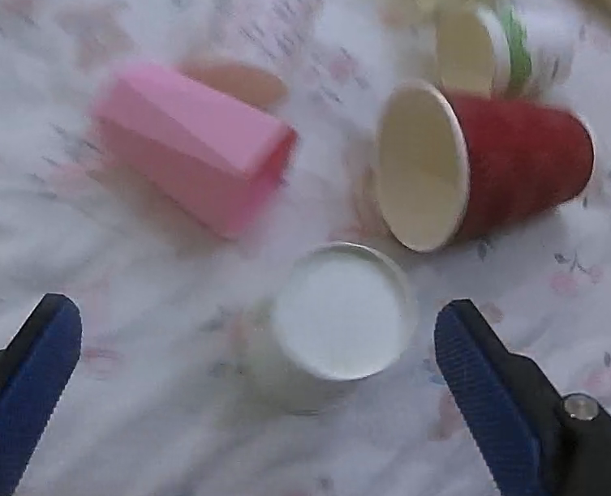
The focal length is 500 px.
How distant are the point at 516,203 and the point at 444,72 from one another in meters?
0.126

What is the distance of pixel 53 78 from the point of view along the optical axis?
10.89 inches

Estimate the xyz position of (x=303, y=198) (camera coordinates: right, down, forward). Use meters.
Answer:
(-0.001, -0.028, 0.280)

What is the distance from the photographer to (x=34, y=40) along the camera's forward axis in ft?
0.925

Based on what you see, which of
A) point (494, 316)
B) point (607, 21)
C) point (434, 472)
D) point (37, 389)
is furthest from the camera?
point (607, 21)

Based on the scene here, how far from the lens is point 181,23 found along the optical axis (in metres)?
0.308

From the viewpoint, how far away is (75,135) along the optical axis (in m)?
0.267

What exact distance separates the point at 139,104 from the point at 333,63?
14.3 centimetres

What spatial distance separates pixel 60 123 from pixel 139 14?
0.100 meters

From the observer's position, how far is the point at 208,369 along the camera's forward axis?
0.239 meters

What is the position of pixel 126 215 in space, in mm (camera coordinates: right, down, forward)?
(-96, -16, 257)

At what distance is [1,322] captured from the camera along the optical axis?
224 mm

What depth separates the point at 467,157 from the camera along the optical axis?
21.4 cm

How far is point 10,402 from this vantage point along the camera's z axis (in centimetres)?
7.5

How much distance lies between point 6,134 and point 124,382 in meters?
0.164

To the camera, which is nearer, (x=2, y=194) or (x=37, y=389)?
(x=37, y=389)

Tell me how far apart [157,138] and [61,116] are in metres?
0.094

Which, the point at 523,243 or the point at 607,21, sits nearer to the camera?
the point at 523,243

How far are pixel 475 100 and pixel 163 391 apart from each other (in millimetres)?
209

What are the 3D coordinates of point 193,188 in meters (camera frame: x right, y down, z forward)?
(-0.052, -0.028, 0.229)

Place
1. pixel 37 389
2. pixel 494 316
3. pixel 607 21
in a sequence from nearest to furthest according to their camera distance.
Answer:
pixel 37 389 < pixel 494 316 < pixel 607 21

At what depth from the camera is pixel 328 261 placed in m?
0.186
